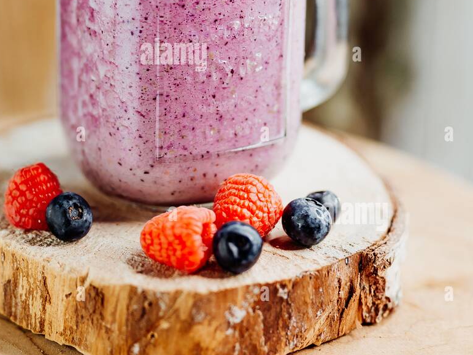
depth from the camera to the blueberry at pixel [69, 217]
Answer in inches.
17.5 inches

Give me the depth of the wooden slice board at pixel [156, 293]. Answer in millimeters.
419 millimeters

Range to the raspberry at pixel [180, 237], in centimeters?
42.4 centimeters

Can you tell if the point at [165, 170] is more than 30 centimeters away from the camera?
yes

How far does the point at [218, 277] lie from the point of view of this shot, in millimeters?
426 millimeters

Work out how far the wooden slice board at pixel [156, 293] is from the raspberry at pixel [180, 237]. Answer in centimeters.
1.9 centimeters

